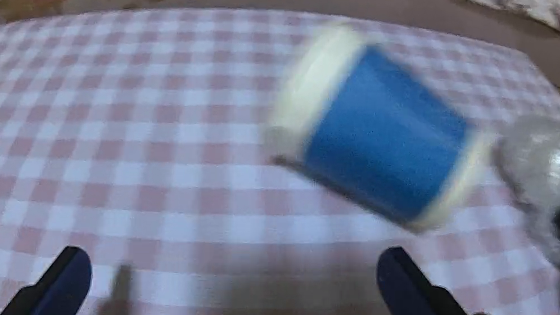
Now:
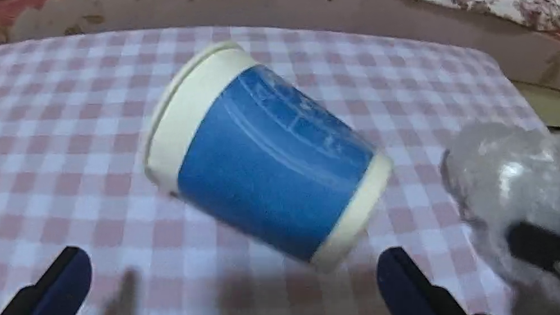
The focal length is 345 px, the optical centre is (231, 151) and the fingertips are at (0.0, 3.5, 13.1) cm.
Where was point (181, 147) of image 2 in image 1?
[318, 113]
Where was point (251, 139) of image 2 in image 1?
[381, 110]
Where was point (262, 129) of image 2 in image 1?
[388, 102]
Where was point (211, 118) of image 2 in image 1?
[350, 89]
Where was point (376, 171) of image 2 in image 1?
[469, 148]
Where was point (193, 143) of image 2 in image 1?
[331, 110]
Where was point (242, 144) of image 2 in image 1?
[374, 114]
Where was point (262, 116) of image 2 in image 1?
[387, 89]
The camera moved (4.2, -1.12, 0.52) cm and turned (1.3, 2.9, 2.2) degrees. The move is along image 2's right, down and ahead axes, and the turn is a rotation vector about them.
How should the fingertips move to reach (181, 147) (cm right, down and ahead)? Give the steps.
Same point in image 1: (318, 113)
Lens distortion: small
Corrected for the turn = (318, 113) rotated by (-1.3, -2.9, -2.2) degrees = (298, 118)
Parallax in x = 298 - 181 = 117 px
Pixels from centre = 298 - 231 = 67 px
Depth = (focal length × move right - pixels from centre × move ahead) / parallax = (345 × 4.2 - 67 × 0.52) / 117 = (1449 - 34.84) / 117 = 1414.16 / 117 = 12.1 cm
Right of the camera = (x - centre x) × depth / focal length = (181 - 231) × 12.1 / 345 = -1.8 cm
Down from the camera = (y - centre y) × depth / focal length = (147 - 151) × 12.1 / 345 = -0.1 cm
From the fingertips = (right, down, depth) - fingertips = (-1.8, -0.1, 12.1) - (0.0, 3.5, 13.1) = (-1.8, -3.6, -1.0) cm
Between the fingers? no
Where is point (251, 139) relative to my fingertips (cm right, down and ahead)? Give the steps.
Same point in image 1: (381, 110)
Lens distortion: too large to triangulate
Estimated depth ≈ 11.5 cm
Right of the camera = (x - centre x) × depth / focal length = (251 - 231) × 11.5 / 345 = 0.7 cm
Down from the camera = (y - centre y) × depth / focal length = (139 - 151) × 11.5 / 345 = -0.4 cm
From the fingertips = (right, down, depth) - fingertips = (0.7, -0.4, 11.5) - (0.0, 3.5, 13.1) = (0.7, -3.9, -1.6) cm
Between the fingers? no
